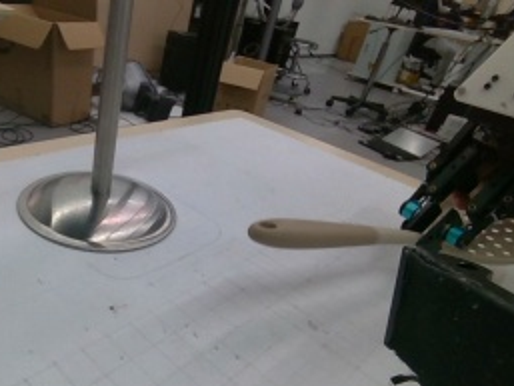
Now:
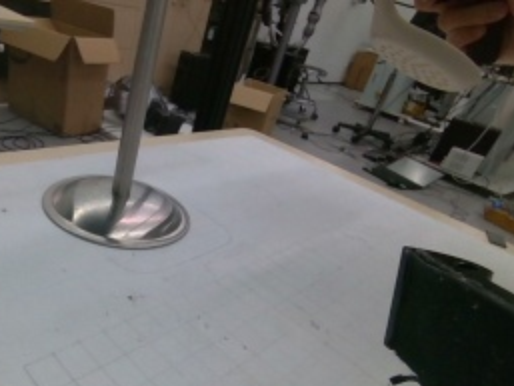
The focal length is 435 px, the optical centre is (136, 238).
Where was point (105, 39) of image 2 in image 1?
[88, 23]
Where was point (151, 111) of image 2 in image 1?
[140, 95]
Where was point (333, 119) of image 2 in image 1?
[326, 92]
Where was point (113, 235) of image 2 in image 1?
[93, 238]
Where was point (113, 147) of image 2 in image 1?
[92, 140]
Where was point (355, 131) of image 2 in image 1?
[348, 103]
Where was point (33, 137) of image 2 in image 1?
[21, 128]
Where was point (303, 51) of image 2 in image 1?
[292, 24]
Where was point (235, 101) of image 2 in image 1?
[224, 80]
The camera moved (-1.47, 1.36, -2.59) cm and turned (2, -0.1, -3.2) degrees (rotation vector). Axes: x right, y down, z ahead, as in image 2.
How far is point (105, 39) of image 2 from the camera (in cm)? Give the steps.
In image 1: (88, 23)
Lens distortion: small
Without the rotation = (88, 23) rotated by (-2, 0.1, 3.2) degrees = (101, 39)
Disparity in x = 101 − 105 = -4 px, too small to triangulate
Depth ≈ 223.0 cm
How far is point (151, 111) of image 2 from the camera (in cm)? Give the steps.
In image 1: (140, 95)
Lens distortion: small
Without the rotation = (140, 95) rotated by (-2, 0.1, 3.2) degrees = (148, 112)
Disparity in x = 148 − 151 = -3 px, too small to triangulate
Depth ≈ 253.1 cm
